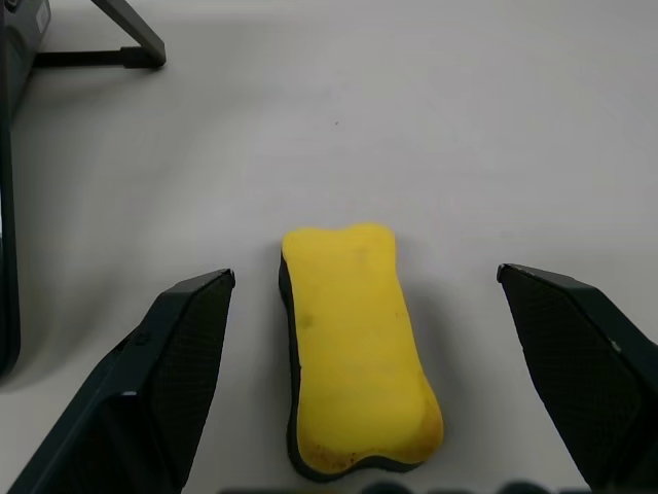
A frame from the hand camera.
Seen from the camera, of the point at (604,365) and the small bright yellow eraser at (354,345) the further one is the small bright yellow eraser at (354,345).
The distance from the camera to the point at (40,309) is 4.9 in.
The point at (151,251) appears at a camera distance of 5.5 in.
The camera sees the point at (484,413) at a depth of 4.5 in.
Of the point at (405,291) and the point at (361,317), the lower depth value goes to the point at (361,317).
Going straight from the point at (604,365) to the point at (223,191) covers 5.3 in.
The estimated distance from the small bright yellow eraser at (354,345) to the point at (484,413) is 1.7 in.
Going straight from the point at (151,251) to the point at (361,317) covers 3.1 in.
